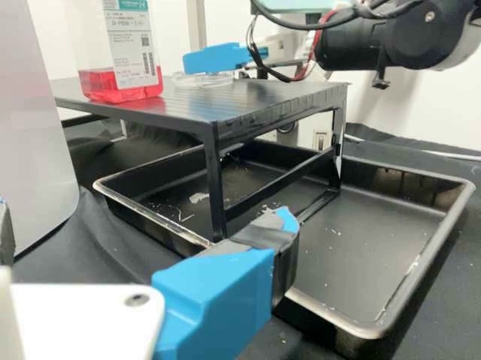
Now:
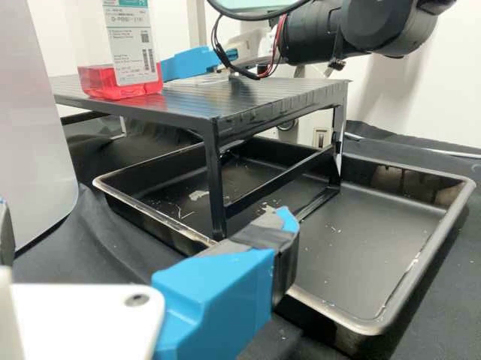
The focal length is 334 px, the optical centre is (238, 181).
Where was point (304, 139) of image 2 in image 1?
[303, 141]
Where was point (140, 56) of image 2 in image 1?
[140, 60]
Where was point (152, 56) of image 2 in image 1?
[152, 60]
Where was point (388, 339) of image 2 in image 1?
[388, 343]
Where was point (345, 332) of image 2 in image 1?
[345, 336]
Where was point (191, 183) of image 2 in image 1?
[191, 186]
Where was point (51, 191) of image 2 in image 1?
[51, 194]
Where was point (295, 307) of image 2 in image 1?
[295, 310]
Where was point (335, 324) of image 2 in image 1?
[335, 327]
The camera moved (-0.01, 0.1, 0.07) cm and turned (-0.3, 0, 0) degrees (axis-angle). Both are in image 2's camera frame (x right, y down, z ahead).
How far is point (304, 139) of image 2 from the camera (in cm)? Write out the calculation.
Match in image 1: (303, 141)
Lens distortion: small
Corrected for the turn = (303, 141) rotated by (0.3, 0, 0) degrees = (303, 139)
Disparity in x = 303 - 304 = -1 px, too small to triangulate
Depth by eye ~ 63.3 cm
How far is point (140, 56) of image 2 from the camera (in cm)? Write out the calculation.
Match in image 1: (140, 60)
Lens distortion: small
Corrected for the turn = (140, 60) rotated by (0.3, 0, 0) degrees = (140, 58)
Disparity in y = 58 - 56 = 2 px, too small to triangulate
Depth by eye ~ 36.3 cm
